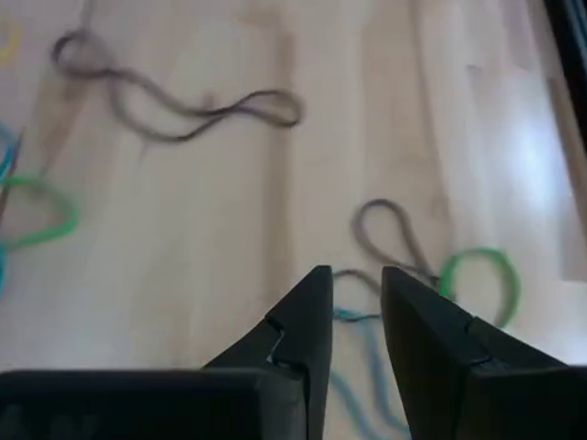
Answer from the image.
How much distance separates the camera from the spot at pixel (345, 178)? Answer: Approx. 23.6 cm
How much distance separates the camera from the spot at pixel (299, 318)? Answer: Approx. 7.6 cm
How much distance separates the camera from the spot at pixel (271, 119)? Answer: Approx. 23.8 cm
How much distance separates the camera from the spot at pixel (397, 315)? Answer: Approx. 8.6 cm
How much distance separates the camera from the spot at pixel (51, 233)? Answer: Approx. 19.1 cm
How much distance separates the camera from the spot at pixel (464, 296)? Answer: Approx. 22.5 cm
